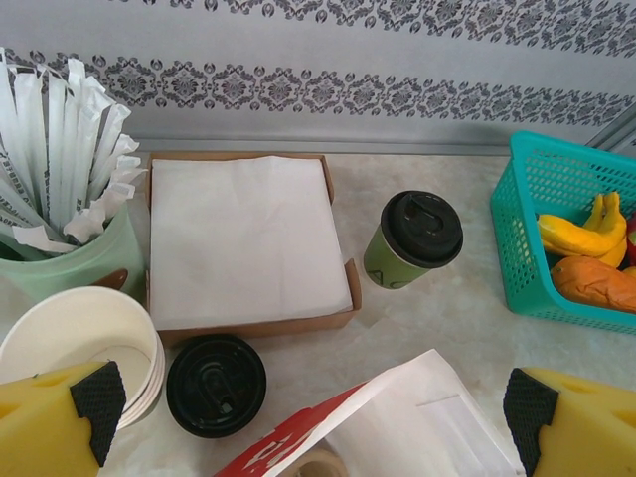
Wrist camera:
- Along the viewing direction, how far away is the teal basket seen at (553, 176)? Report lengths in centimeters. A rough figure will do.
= 57
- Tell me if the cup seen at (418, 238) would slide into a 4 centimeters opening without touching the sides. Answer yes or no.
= No.
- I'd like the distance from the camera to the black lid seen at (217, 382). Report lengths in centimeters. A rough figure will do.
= 37
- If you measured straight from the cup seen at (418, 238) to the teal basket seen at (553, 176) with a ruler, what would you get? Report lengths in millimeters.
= 332
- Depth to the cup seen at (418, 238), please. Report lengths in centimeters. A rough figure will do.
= 38
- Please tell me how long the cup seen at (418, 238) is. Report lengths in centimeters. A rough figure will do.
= 12
